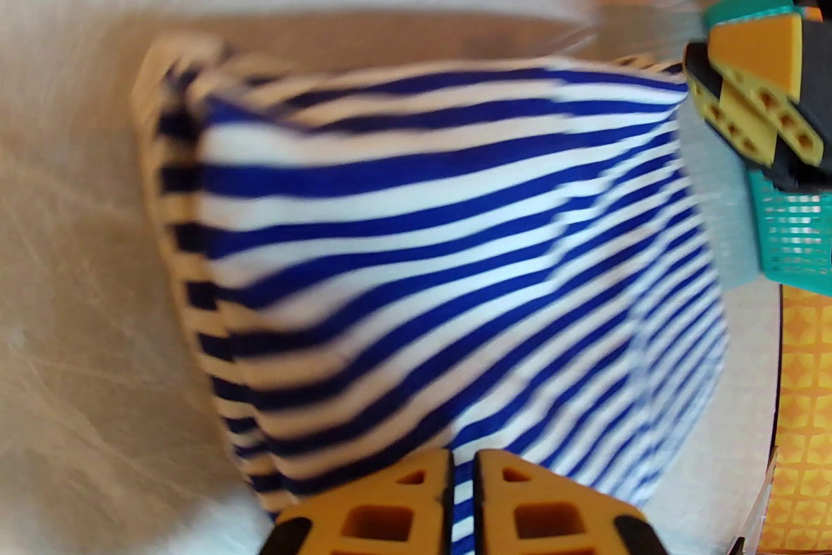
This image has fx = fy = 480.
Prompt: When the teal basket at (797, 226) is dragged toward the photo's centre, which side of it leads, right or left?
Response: left

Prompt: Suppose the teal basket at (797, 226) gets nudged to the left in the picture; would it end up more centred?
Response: yes

